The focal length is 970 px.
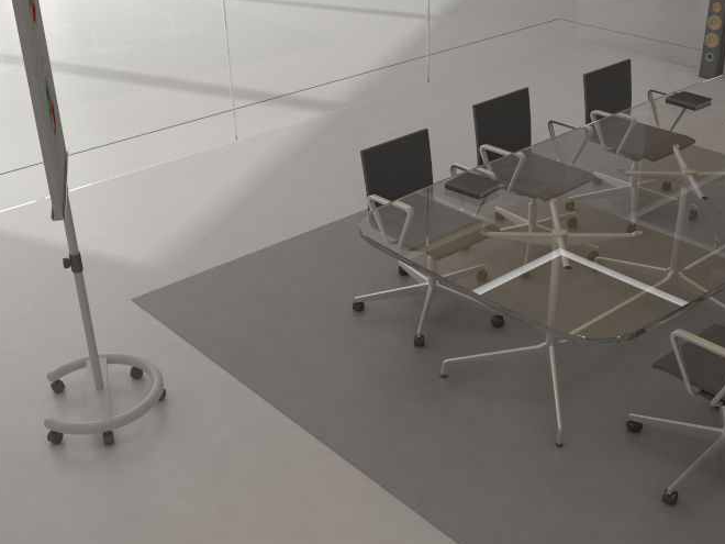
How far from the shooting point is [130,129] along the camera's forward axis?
20.7ft

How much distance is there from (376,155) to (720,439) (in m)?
1.94

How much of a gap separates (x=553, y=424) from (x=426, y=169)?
1451mm

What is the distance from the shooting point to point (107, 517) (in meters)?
3.54

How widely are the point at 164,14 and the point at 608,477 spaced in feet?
13.5

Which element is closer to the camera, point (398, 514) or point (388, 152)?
point (398, 514)

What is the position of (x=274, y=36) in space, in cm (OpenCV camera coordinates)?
(-61, -164, 679)

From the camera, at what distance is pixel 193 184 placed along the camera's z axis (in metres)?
6.23

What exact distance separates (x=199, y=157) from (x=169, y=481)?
3343 mm

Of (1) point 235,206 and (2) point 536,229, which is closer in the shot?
(2) point 536,229

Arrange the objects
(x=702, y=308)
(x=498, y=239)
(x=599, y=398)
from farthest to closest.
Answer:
(x=702, y=308), (x=599, y=398), (x=498, y=239)

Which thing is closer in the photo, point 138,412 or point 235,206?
point 138,412

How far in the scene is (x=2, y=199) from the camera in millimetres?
5906

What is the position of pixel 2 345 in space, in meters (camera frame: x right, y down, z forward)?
(-1.69, 0.35, 4.58)

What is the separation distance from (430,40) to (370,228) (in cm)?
423

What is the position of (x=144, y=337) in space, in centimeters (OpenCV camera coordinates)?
(-103, 31, 461)

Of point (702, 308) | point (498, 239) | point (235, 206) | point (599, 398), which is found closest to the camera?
point (498, 239)

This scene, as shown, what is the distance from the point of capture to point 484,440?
386 centimetres

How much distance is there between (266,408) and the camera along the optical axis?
4093 mm

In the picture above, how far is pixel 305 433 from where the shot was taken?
394cm

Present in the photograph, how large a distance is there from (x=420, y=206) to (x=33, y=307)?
2.10 meters

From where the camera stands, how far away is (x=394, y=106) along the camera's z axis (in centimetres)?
746

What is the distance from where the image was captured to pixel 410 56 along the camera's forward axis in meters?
7.71
